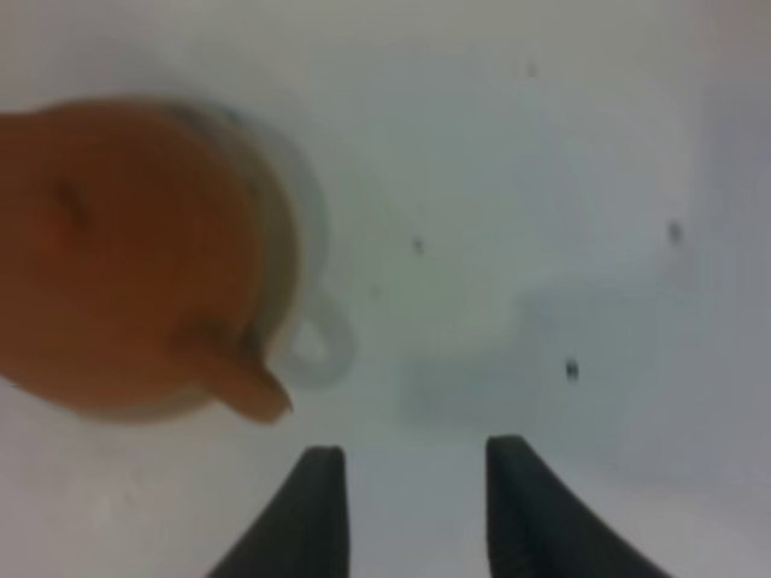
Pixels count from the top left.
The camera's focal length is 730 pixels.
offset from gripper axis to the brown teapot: 6.9 centimetres left; 1.1 centimetres up.
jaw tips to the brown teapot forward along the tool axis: 9.0 centimetres.
